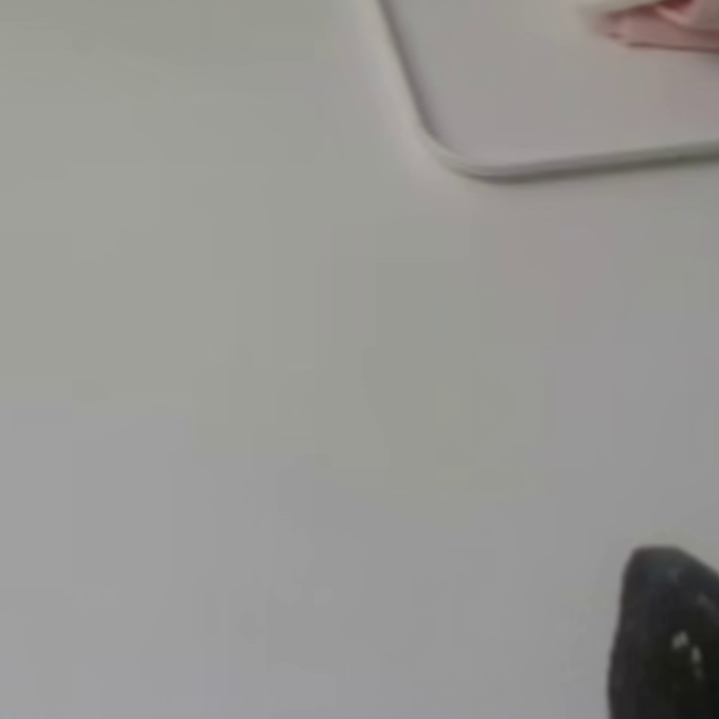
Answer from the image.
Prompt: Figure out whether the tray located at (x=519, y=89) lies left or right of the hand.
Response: right

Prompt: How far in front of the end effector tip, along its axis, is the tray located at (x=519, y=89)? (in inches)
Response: 15.0

